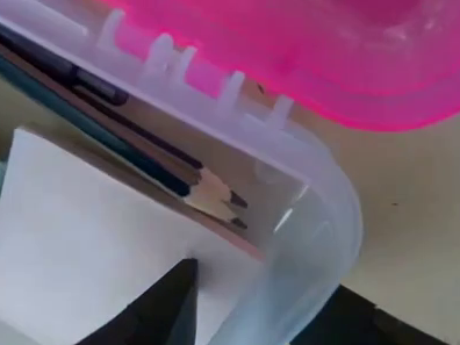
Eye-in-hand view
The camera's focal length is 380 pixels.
[request] The pink lid located at (x=387, y=63): offset from the fingertips, in the hand frame? (Unit: millimeters) Roughly is fine.
[reply] Right by 27 millimeters; up by 56 millimeters; back by 11 millimeters.
